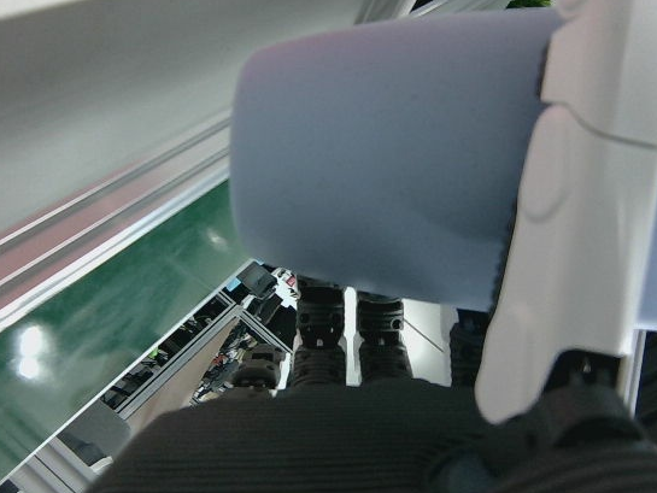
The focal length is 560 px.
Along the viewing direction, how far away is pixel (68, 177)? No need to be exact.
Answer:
Around 0.61 metres
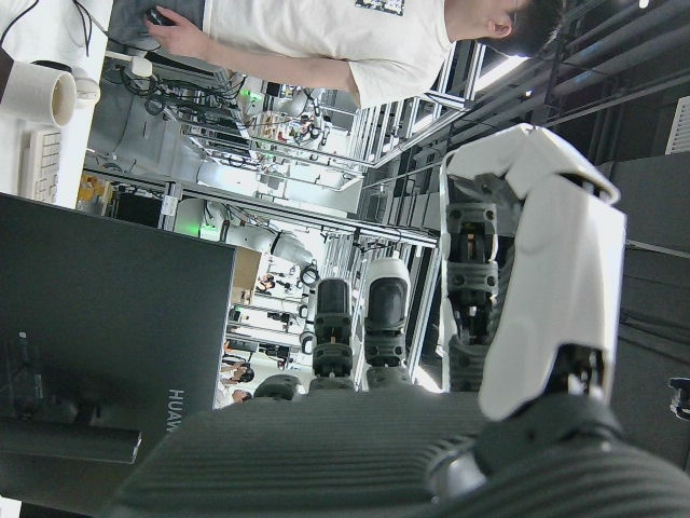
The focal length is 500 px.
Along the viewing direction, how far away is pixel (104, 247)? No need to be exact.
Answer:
Around 0.57 metres
